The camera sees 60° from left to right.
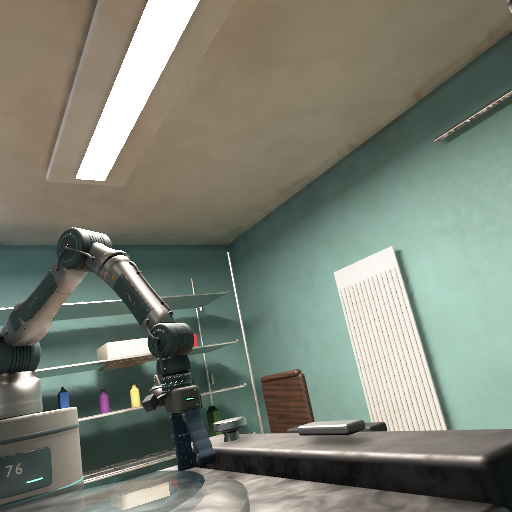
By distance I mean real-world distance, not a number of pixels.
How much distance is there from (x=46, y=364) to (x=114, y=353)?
725mm

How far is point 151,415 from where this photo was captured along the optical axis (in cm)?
405.0

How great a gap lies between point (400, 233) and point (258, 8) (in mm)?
1783

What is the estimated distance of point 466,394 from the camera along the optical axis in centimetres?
270.5

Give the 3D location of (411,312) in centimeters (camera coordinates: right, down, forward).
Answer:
(103.5, 37.6, 294.3)

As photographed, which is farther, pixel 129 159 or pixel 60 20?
pixel 129 159

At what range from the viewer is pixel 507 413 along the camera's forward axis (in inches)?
98.47

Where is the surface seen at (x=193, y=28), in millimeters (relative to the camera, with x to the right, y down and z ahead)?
(-268, -975, 1894)

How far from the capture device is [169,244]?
15.476 ft

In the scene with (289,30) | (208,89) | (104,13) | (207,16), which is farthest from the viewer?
(208,89)

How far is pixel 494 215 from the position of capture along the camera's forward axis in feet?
8.342

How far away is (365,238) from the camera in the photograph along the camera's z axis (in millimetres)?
3364

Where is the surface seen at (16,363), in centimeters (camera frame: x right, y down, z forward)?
(-65.6, 29.4, 121.1)

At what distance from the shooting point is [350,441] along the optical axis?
0.625 m

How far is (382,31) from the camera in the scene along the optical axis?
7.364 ft

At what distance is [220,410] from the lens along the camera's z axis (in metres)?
4.409

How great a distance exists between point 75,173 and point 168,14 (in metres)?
1.403

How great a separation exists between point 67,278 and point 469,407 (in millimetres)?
2521

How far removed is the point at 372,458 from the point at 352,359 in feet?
10.174

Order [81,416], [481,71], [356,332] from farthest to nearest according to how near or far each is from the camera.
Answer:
1. [81,416]
2. [356,332]
3. [481,71]

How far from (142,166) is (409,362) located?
2251mm

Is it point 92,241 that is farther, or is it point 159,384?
point 92,241

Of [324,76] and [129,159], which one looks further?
[129,159]
